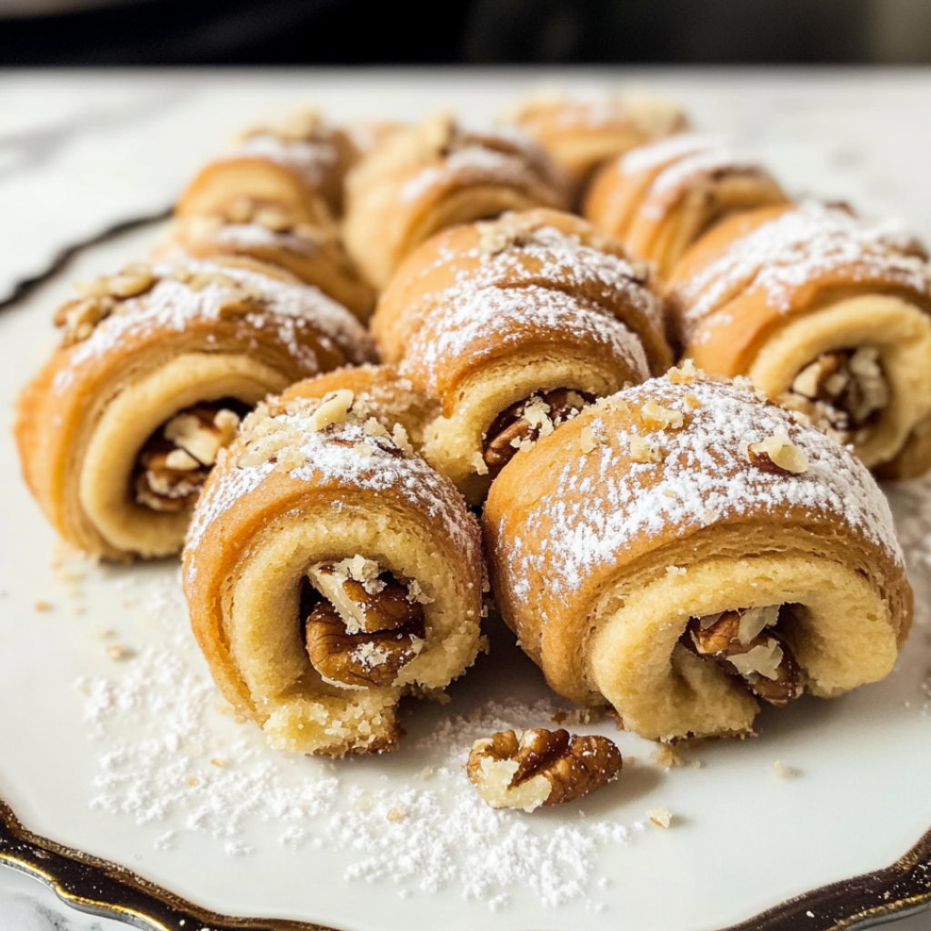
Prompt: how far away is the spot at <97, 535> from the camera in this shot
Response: 10.7 inches.

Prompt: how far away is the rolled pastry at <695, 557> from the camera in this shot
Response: 8.7 inches.

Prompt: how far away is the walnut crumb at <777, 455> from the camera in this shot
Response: 8.7 inches.

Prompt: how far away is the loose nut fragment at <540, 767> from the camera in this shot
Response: 8.8 inches.

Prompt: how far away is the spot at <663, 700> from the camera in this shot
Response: 9.1 inches.

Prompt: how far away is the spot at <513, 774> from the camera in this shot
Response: 8.7 inches.

